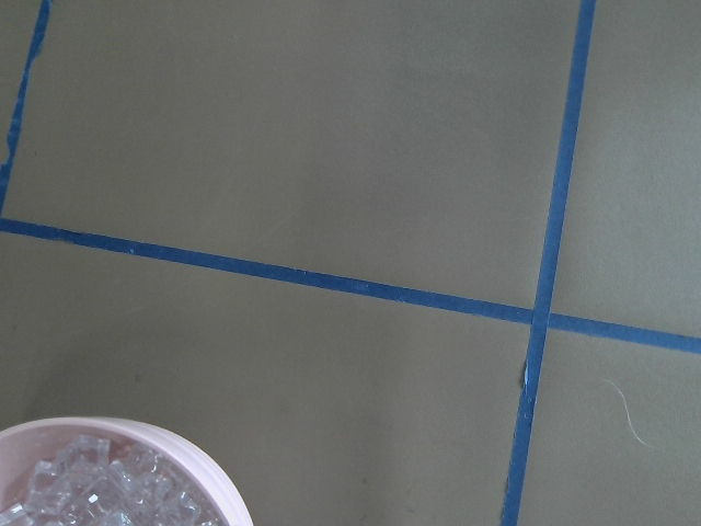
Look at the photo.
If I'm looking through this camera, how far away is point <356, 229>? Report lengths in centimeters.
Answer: 35
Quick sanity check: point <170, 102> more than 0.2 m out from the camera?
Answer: Yes
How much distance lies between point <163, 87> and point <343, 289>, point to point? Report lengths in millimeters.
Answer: 202
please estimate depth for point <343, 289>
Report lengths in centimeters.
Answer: 35
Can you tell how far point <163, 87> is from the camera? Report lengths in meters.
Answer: 0.38
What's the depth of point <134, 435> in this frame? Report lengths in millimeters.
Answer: 256
